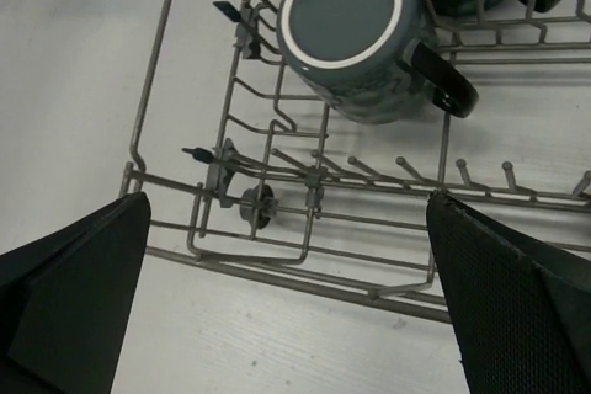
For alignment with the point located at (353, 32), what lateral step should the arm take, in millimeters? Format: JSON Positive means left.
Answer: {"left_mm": -36}
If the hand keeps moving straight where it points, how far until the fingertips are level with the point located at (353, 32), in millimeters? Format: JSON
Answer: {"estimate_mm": 130}
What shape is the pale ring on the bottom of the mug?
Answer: Round, like a circle.
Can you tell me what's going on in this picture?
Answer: A dark gripper is positioned over a grey wire dishwasher rack that holds an upside-down mug, all on a pale surface.
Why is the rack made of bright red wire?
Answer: It isn't red; the wire is grey.
